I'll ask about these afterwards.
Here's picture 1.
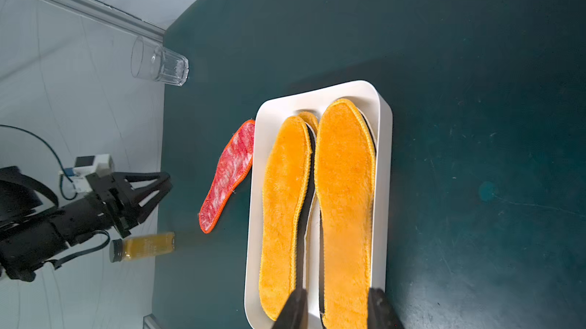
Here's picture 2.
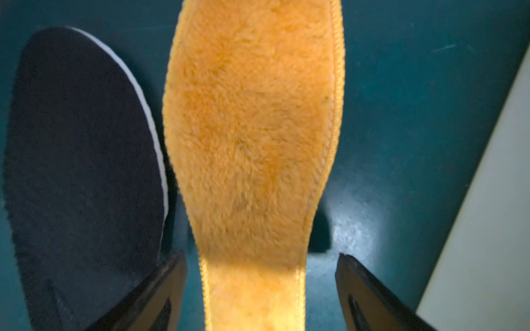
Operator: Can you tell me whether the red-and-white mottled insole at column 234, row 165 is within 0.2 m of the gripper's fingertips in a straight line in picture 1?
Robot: no
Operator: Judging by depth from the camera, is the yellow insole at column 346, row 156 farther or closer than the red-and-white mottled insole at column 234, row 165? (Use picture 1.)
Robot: closer
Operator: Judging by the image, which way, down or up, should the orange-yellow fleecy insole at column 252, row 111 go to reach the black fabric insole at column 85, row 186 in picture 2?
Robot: down
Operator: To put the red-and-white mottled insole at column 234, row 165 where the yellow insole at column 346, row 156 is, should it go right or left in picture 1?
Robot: right
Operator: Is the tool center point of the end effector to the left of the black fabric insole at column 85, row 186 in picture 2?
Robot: no
